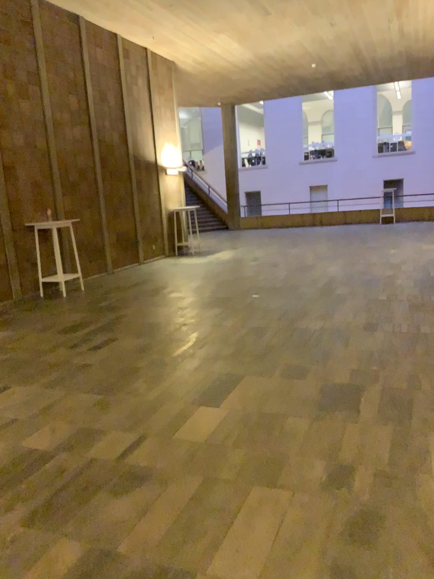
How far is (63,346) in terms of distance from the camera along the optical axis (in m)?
4.90

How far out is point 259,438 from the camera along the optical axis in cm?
280

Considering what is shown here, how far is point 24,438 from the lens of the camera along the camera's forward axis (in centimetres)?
302

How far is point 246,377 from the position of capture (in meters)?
3.72

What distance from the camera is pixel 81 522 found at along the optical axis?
85.7 inches

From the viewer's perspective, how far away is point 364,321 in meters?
4.89

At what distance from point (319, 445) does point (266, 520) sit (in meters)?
0.69

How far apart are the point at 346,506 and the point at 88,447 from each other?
58.7 inches

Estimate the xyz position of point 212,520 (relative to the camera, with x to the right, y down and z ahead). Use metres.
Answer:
(-0.02, 1.04, 2.13)

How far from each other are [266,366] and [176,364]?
2.55ft

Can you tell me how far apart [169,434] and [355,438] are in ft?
3.56

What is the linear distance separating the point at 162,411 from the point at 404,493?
1594 millimetres

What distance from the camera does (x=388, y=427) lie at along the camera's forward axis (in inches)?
112

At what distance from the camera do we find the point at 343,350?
4160 millimetres

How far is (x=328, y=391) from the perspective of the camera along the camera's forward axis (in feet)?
11.1

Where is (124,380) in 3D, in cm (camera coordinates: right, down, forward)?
(-73, 77, 386)

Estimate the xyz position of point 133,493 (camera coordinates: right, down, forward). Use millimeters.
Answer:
(-404, 1026, 2367)
